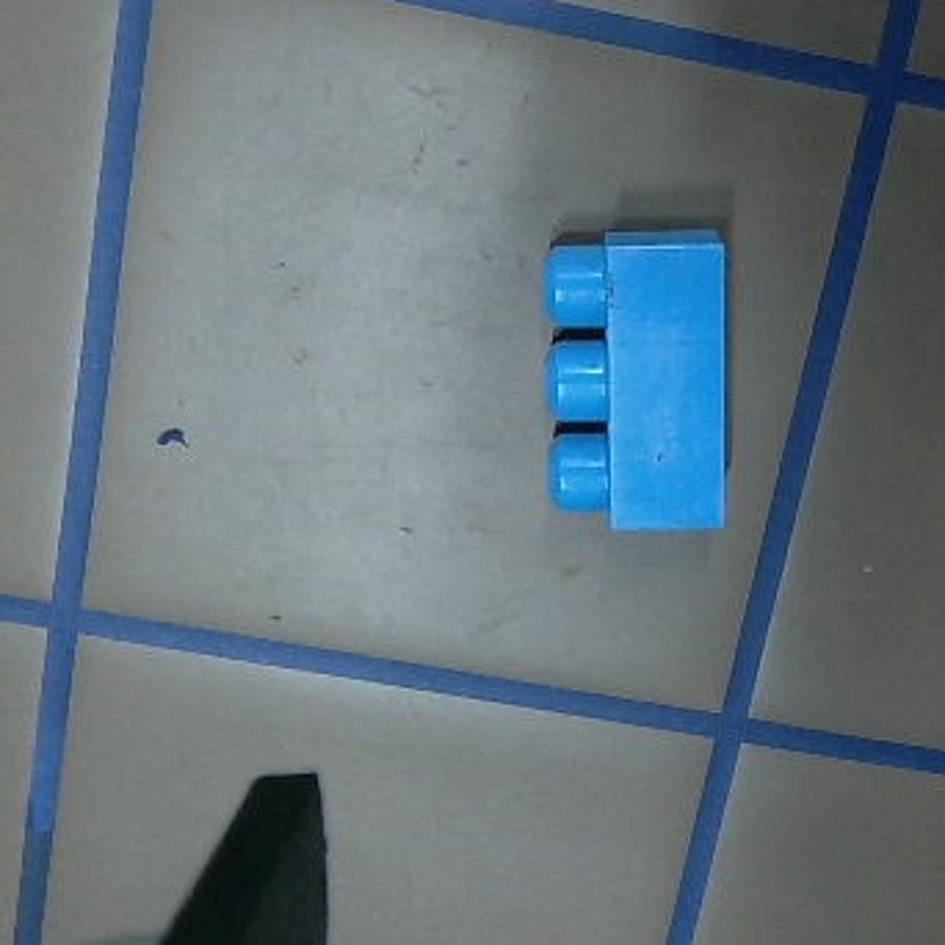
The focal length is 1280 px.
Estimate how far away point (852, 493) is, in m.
0.45
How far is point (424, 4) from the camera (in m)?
0.41
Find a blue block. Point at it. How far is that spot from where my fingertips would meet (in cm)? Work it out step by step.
Where the fingertips would meet: at (722, 793), depth: about 16.0 cm
Blue block: at (636, 390), depth: about 40.9 cm
Forward = object depth - fingertip depth = 40.9 - 16.0 = 24.9 cm
Right of the fingertips: about -0.8 cm
Down from the fingertips: about -3.9 cm
Distance = sqrt(forward^2 + right^2 + down^2) = sqrt(24.9^2 + (-0.8)^2 + (-3.9)^2) = 25.2 cm
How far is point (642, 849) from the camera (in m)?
0.48
